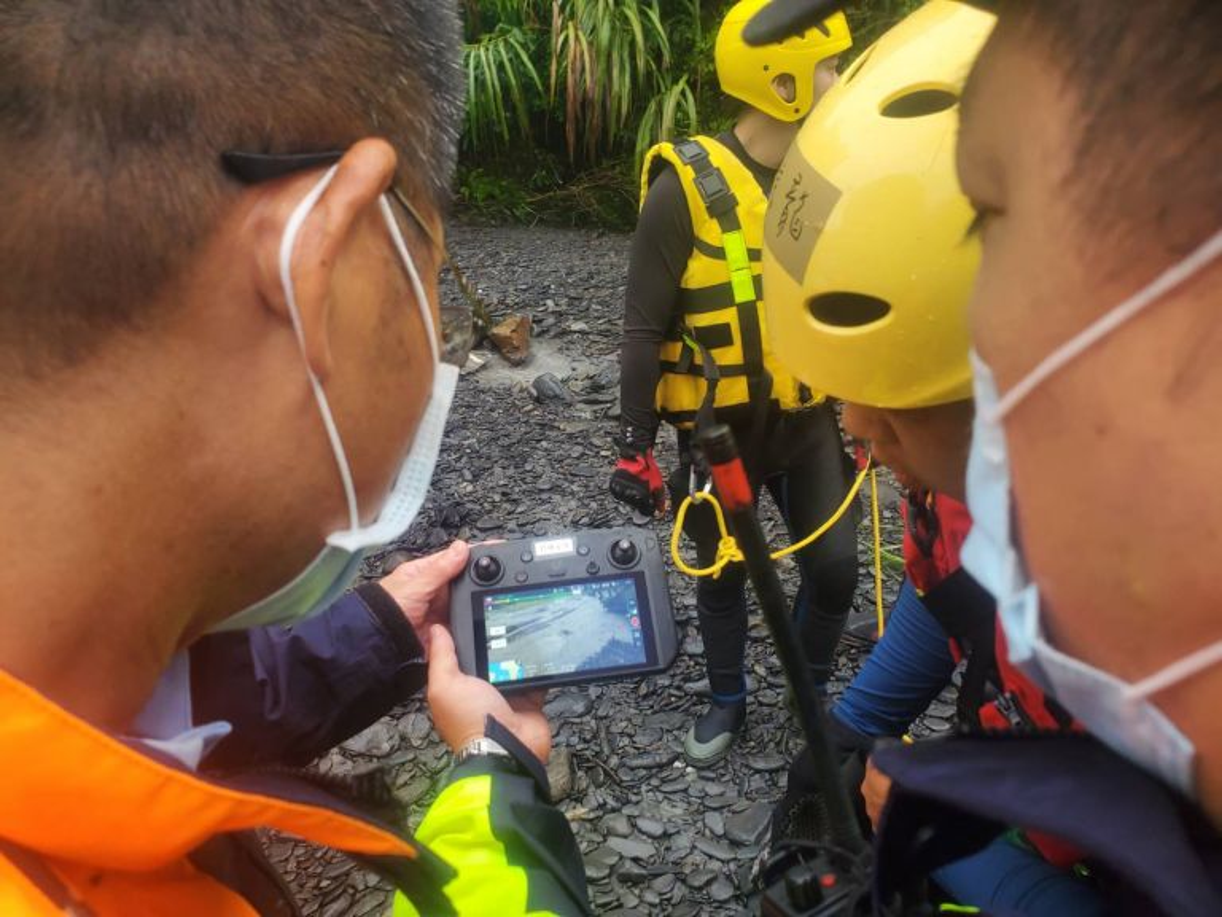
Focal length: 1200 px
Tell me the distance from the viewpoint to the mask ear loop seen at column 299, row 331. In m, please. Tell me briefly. 0.313m or so.
